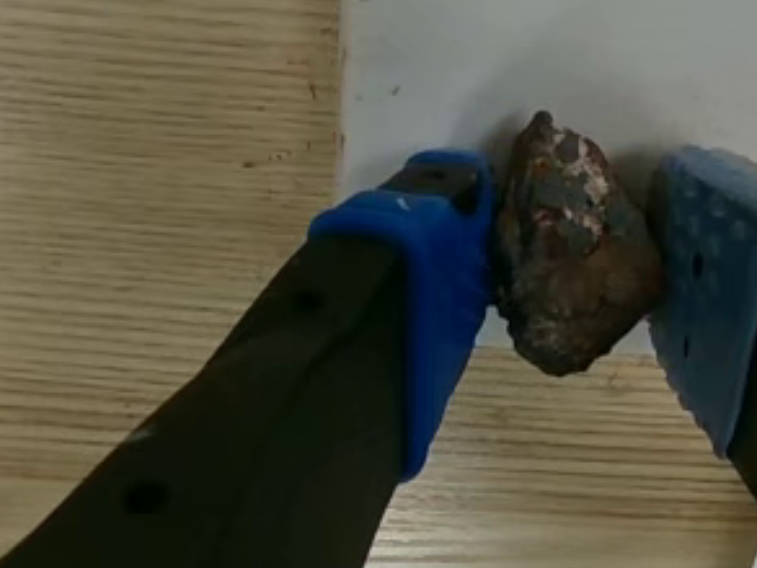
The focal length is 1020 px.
**Distance of the rock from the lens?**
Maybe 124 mm.

**How wide is the rock from the gripper's point of view?**
My estimate is 21 mm.

